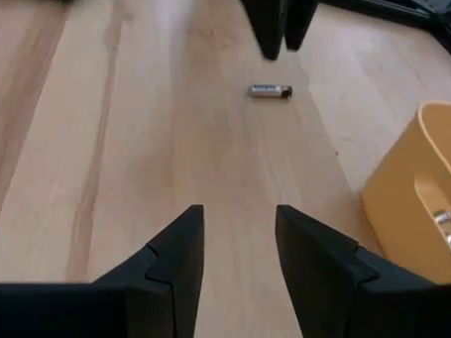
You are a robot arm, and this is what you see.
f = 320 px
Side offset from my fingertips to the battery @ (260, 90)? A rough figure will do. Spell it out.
Right by three centimetres.
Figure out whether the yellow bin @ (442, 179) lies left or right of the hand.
Right.
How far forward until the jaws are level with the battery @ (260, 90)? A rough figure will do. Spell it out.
Twenty centimetres.
